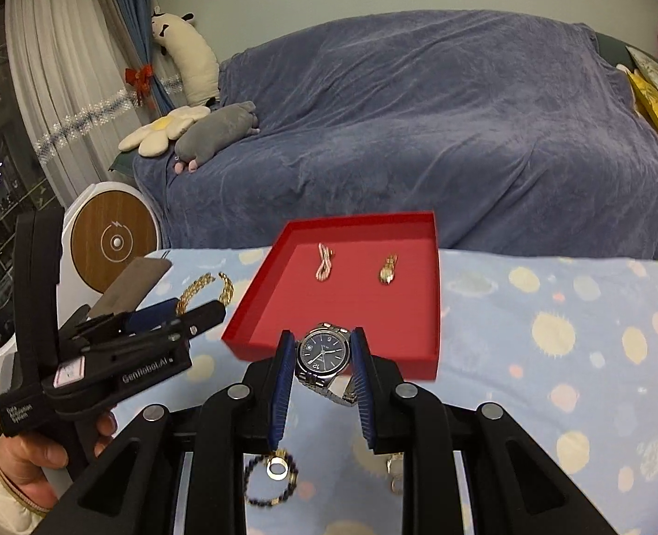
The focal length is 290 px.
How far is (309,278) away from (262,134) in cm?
99.3

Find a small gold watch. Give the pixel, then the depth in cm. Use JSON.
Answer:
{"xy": [387, 270], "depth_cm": 39.1}

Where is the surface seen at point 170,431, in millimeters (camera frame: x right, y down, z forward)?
(-45, 48, 63)

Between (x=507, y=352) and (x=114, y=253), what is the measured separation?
4.313 ft

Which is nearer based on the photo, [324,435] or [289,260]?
[324,435]

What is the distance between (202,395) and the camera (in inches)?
12.22

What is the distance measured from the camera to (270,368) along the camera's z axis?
95 millimetres

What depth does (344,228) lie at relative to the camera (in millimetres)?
457

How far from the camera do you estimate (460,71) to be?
834 millimetres

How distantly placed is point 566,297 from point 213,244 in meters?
1.186

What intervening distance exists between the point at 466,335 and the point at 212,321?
26.3cm

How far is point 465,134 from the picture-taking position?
71.2cm

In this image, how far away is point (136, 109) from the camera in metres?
1.244

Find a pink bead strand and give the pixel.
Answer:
[323, 263]

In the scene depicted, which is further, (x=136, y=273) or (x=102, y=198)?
(x=102, y=198)

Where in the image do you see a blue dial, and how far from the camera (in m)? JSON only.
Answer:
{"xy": [324, 350], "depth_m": 0.123}

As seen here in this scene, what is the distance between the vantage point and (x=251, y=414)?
2.89 inches

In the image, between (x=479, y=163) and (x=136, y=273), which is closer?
(x=136, y=273)

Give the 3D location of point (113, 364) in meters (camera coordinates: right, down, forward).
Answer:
(-0.100, 0.046, 0.100)

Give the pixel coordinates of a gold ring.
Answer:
(274, 477)

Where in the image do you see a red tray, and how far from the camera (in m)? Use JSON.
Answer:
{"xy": [428, 360], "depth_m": 0.238}

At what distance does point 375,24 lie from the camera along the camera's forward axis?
95.9cm
